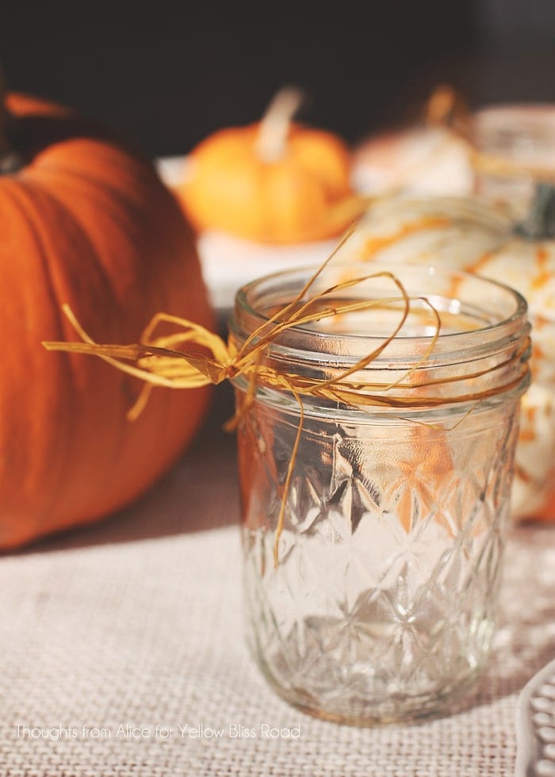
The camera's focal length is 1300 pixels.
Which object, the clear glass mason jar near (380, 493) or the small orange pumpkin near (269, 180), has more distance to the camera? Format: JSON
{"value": "small orange pumpkin"}
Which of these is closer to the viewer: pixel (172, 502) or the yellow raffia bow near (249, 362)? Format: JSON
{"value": "yellow raffia bow near (249, 362)"}
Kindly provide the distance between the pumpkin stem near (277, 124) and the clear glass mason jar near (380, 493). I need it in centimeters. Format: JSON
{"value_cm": 42.1}
